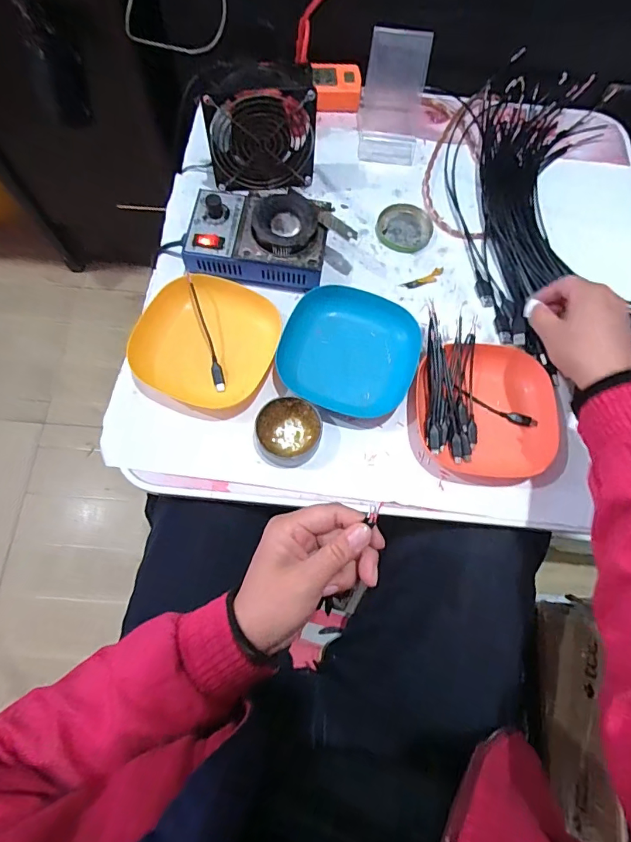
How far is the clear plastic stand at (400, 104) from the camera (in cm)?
56.3
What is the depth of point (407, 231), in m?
0.55
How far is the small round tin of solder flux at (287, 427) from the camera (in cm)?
44.3
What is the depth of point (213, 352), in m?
0.46
